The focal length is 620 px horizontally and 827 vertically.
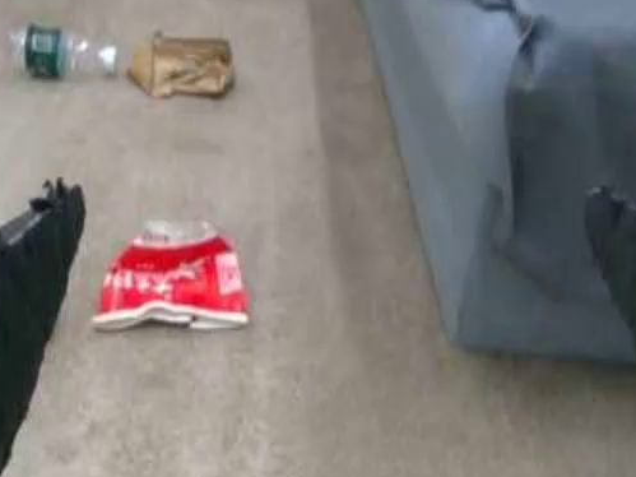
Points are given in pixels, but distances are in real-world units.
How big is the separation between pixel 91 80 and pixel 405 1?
1.851ft

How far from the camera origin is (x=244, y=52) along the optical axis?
1.20 metres

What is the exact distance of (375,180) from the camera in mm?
945

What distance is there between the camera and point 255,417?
0.63 m

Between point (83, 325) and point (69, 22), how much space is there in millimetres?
708

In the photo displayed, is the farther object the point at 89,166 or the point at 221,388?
the point at 89,166

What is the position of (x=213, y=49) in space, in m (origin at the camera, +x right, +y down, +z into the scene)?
(-0.179, -0.244, 1.050)

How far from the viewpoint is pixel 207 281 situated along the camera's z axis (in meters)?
0.72

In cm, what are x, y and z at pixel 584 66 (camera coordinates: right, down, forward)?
(21.4, -10.4, 50.9)

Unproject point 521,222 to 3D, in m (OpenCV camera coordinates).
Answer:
(0.180, -0.011, 0.560)

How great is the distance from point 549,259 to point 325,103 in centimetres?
58.2

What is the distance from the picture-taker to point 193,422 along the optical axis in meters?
0.62

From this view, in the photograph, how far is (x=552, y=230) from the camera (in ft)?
1.84

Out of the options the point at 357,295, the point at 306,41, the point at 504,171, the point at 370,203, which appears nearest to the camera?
the point at 504,171

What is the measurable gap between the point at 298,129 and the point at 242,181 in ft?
0.53

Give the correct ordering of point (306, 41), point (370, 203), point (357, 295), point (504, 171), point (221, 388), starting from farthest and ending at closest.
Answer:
point (306, 41) → point (370, 203) → point (357, 295) → point (221, 388) → point (504, 171)

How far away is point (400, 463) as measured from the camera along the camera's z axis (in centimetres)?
61.8

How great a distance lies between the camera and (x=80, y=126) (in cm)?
95.4

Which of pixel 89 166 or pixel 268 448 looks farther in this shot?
pixel 89 166

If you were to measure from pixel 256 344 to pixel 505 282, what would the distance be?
0.27 meters

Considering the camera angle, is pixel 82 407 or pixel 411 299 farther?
pixel 411 299

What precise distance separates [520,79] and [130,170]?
57.9 centimetres

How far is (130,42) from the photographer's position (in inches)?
46.19
